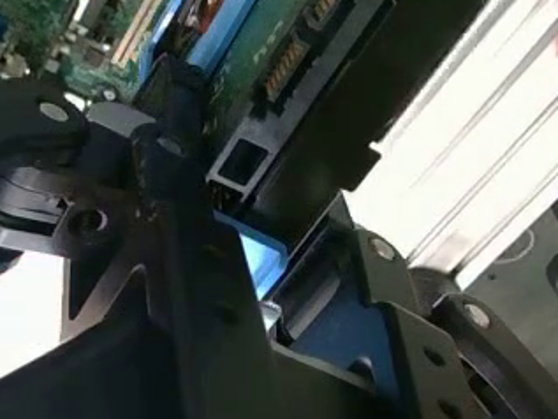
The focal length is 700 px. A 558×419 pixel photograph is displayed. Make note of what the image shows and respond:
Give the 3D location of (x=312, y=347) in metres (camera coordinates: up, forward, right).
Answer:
(-0.023, 0.120, 0.005)

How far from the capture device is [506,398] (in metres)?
0.11

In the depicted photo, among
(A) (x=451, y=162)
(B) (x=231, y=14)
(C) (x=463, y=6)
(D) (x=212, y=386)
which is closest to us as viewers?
(D) (x=212, y=386)

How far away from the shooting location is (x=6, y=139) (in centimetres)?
9.3

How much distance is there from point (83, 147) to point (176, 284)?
39 millimetres

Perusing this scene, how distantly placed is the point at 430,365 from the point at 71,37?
0.32 meters

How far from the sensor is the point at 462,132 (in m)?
0.51

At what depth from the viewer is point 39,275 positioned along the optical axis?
0.56m

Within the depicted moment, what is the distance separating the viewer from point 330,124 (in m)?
0.12

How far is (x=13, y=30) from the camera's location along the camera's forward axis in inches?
16.44

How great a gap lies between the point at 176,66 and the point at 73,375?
3.51 inches

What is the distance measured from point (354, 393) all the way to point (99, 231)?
44 mm

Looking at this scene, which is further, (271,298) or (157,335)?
(271,298)

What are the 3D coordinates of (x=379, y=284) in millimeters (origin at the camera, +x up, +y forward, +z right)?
(-12, 116, 16)

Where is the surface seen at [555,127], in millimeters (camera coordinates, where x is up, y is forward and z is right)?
(58, 512, 192)

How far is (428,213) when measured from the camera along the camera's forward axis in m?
0.55

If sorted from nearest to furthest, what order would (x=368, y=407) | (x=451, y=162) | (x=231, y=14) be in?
(x=368, y=407) → (x=231, y=14) → (x=451, y=162)

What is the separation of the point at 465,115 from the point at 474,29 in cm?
6.3

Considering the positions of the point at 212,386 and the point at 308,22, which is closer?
the point at 212,386

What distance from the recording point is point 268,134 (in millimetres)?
121

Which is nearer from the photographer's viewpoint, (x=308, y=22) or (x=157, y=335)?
(x=157, y=335)

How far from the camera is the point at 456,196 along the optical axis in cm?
54.2

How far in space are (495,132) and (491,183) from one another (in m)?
0.04
